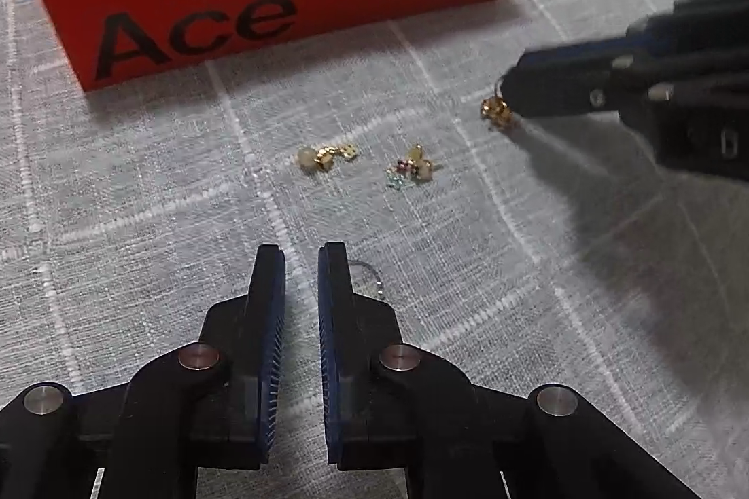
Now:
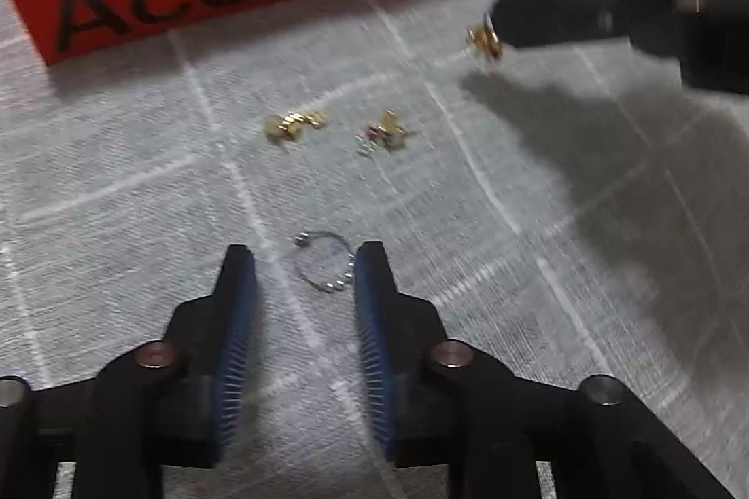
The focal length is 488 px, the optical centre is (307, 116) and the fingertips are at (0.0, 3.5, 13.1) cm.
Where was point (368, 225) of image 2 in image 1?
[396, 255]
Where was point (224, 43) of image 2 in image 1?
[260, 75]
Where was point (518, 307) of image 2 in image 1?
[536, 334]
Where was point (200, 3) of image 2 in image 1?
[237, 36]
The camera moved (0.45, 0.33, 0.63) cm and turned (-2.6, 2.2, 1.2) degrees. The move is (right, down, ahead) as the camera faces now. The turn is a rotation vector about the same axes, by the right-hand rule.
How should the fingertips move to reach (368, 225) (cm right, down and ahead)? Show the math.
In image 1: (396, 255)
Lens distortion: too large to triangulate
Depth ~ 13.7 cm
Right of the camera = (x - centre x) * depth / focal length = (368 - 307) * 13.7 / 488 = 1.7 cm
Down from the camera = (y - centre y) * depth / focal length = (225 - 116) * 13.7 / 488 = 3.1 cm
Offset = (right, down, depth) - fingertips = (1.7, 3.1, 13.7) - (0.0, 3.5, 13.1) = (1.7, -0.4, 0.6) cm
Between the fingers? maybe
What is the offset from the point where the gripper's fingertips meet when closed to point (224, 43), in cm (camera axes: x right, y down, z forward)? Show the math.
In image 1: (260, 75)
Lens distortion: small
Corrected for the turn = (260, 75) rotated by (2.6, -2.2, -1.2) degrees = (240, 54)
Parallax in x = 240 - 224 = 16 px
Pixels from centre = 240 - 307 = -67 px
Depth = (focal length * move right - pixels from centre * move ahead) / parallax = (488 * 0.45 - (-67) * 0.63) / 16 = (219.6 - (-42.21)) / 16 = 261.81 / 16 = 16.4 cm
Right of the camera = (x - centre x) * depth / focal length = (224 - 307) * 16.4 / 488 = -2.8 cm
Down from the camera = (y - centre y) * depth / focal length = (43 - 116) * 16.4 / 488 = -2.5 cm
Offset = (right, down, depth) - fingertips = (-2.8, -2.5, 16.4) - (0.0, 3.5, 13.1) = (-2.8, -6.0, 3.3) cm
Between the fingers? no
